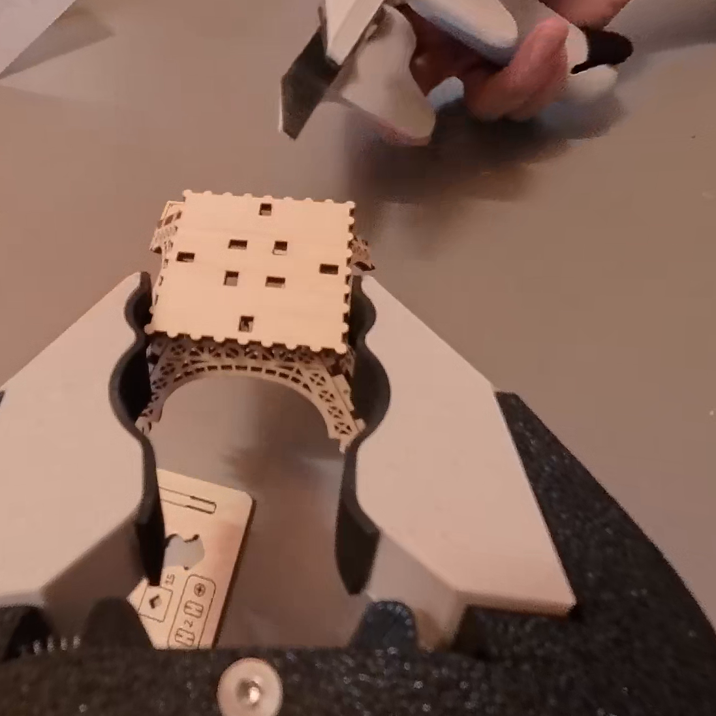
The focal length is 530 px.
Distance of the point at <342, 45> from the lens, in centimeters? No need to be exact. 14
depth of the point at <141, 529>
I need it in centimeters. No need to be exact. 7
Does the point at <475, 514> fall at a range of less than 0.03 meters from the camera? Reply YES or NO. NO.
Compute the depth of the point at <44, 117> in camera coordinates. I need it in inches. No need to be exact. 11
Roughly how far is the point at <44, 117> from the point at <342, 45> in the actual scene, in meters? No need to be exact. 0.24
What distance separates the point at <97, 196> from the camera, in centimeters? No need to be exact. 25
